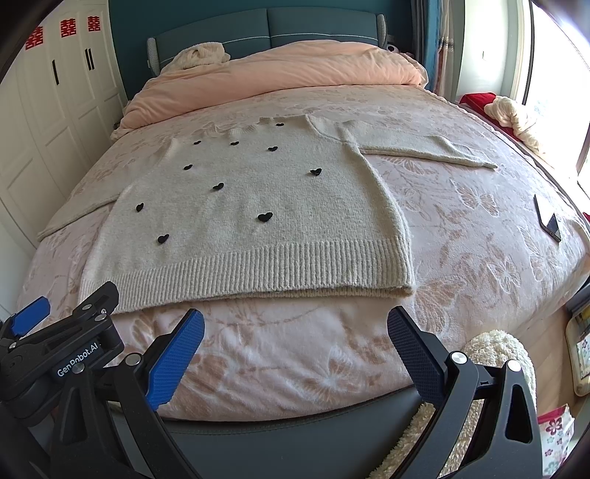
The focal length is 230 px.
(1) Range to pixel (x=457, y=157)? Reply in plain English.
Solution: 40.4 cm or so.
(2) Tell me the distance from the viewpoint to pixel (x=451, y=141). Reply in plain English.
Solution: That's 50.1 cm.
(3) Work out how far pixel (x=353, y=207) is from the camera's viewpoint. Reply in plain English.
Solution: 30.3 cm.
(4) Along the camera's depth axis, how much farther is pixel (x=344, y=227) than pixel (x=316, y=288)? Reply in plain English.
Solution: Something like 4.6 cm.
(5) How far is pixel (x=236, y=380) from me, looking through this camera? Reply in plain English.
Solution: I'd estimate 18.7 cm.
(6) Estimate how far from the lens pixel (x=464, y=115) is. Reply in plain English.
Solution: That's 70.6 cm.
